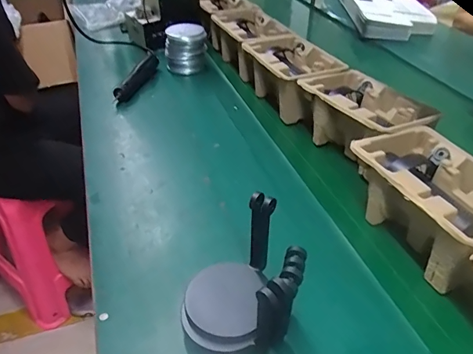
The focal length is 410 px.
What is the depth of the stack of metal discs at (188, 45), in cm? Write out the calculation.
Endpoints: (185, 22), (185, 75)
Actual span ≈ 13.4 cm
Span in the image = 75 - 22 = 53 px
Depth = focal length × actual span / span in the image = 410 × 13.4 / 53 = 103.7 cm
